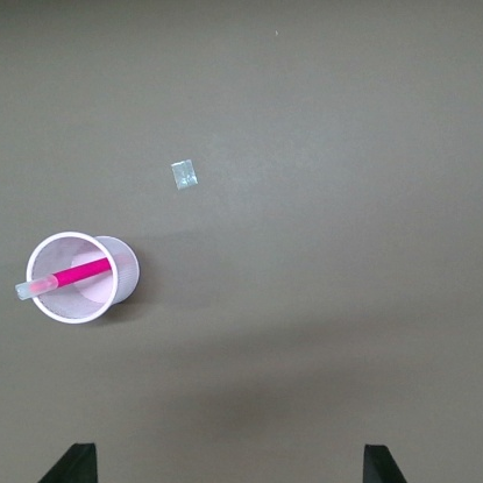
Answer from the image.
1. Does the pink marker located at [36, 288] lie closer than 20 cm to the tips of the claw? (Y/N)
N
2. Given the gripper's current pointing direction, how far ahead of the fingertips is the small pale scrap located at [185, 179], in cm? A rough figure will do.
37 cm
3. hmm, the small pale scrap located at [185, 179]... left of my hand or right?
left
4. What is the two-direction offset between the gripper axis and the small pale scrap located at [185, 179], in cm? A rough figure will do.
left: 8 cm / up: 15 cm
